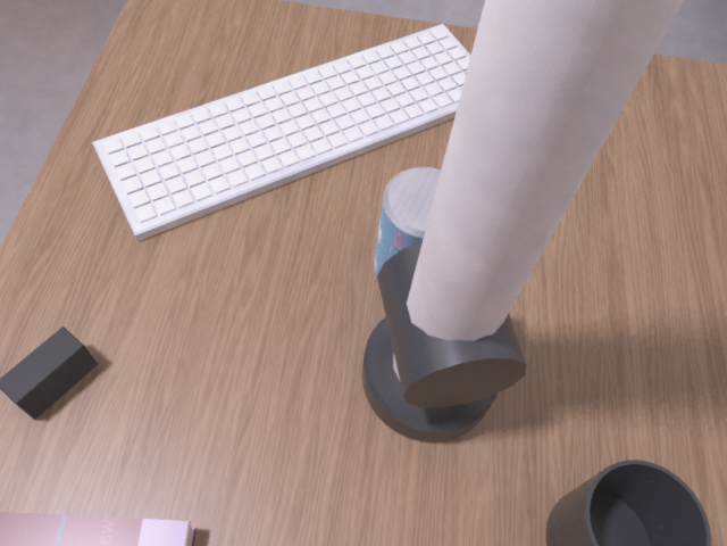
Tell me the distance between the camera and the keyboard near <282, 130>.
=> The picture puts the keyboard near <282, 130> at a depth of 27 inches.
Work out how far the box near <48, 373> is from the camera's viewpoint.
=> The box near <48, 373> is at a depth of 20 inches.
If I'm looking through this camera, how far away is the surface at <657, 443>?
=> From where the picture was taken, the surface at <657, 443> is about 22 inches away.
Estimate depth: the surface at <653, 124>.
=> The picture puts the surface at <653, 124> at a depth of 29 inches.
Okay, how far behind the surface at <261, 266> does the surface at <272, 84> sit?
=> Along the viewing axis, the surface at <272, 84> lies beyond the surface at <261, 266> by 4 inches.
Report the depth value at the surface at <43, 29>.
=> From the viewpoint of this photo, the surface at <43, 29> is 65 inches away.
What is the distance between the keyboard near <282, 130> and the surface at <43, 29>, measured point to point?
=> The actual distance between the keyboard near <282, 130> and the surface at <43, 29> is close to 51 inches.
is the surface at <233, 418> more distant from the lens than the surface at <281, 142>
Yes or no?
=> No
